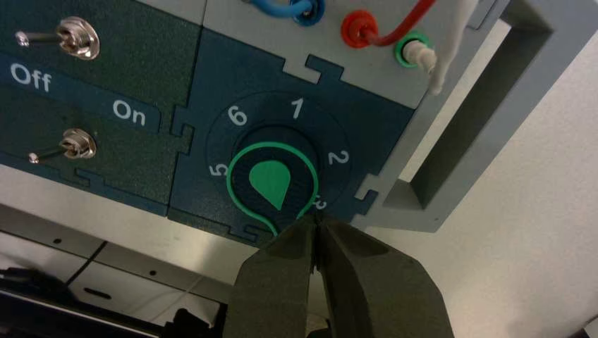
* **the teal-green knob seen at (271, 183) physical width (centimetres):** 4
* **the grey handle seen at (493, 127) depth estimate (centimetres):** 13
